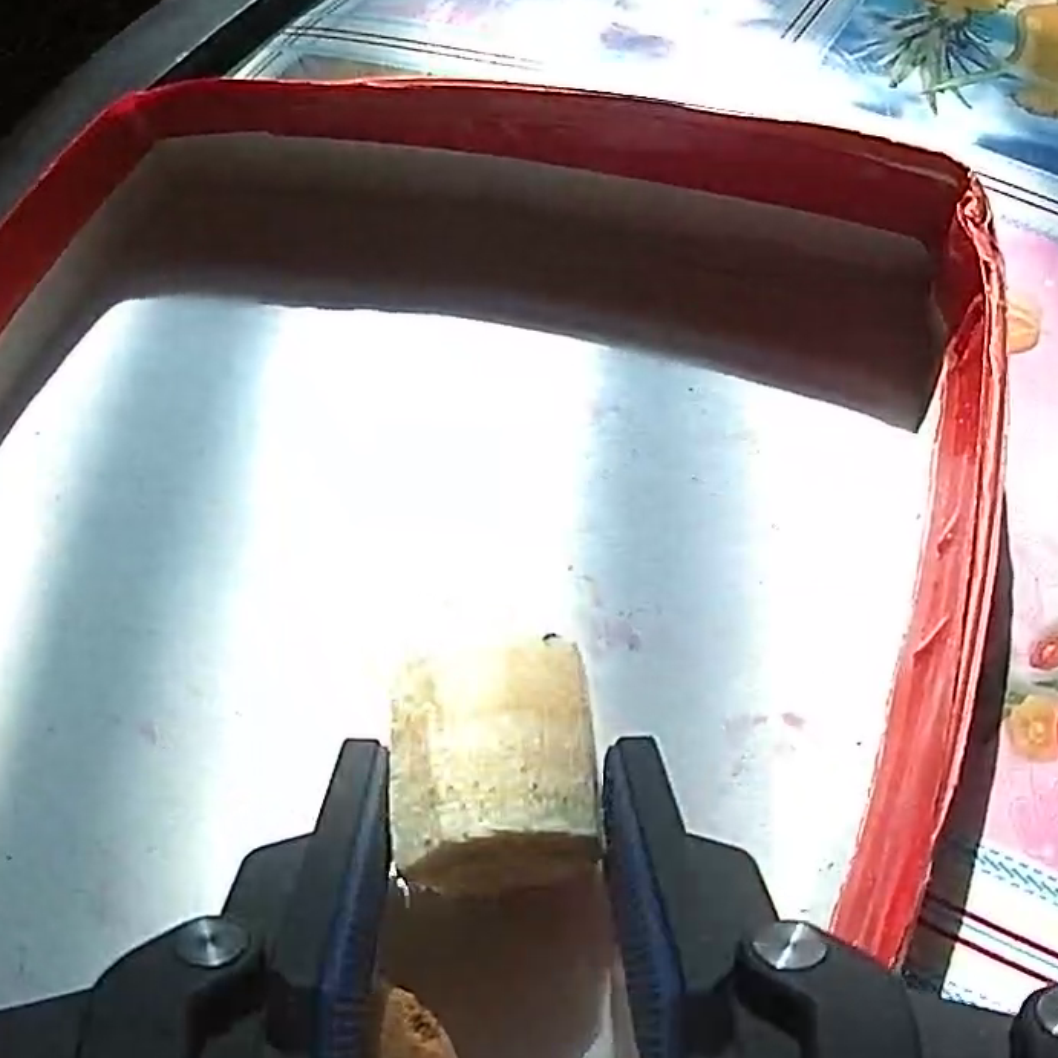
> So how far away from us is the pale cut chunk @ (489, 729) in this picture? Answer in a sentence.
Looking through the camera, the pale cut chunk @ (489, 729) is about 4.4 in away.
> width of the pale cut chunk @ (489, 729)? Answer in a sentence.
Edge to edge, the pale cut chunk @ (489, 729) spans 1.0 in.
